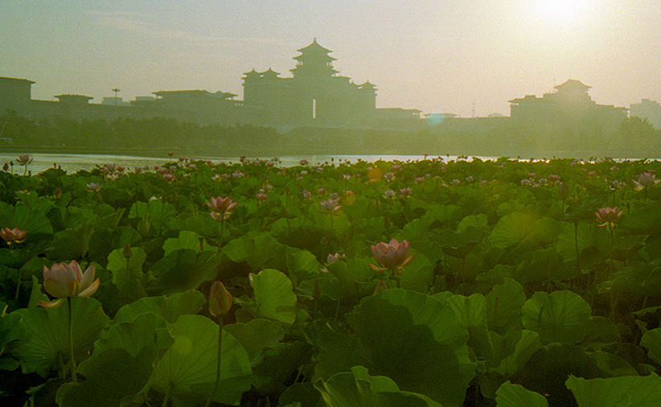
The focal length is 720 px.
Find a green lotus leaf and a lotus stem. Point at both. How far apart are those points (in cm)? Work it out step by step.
Green lotus leaf: at (57, 334), depth ≈ 284.5 cm
Lotus stem: at (71, 341), depth ≈ 256.8 cm
Difference across the image ≈ 15.5 cm
Depth difference = 284.5 − 256.8 = 27.7 cm
Total distance = √(difference across the image² + depth difference²) = √(15.5² + 27.7²) = 31.7 cm
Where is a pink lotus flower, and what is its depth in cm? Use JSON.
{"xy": [67, 282], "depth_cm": 260.0}
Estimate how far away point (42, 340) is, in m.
2.84
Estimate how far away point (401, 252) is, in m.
3.13
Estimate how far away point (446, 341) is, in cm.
245.5
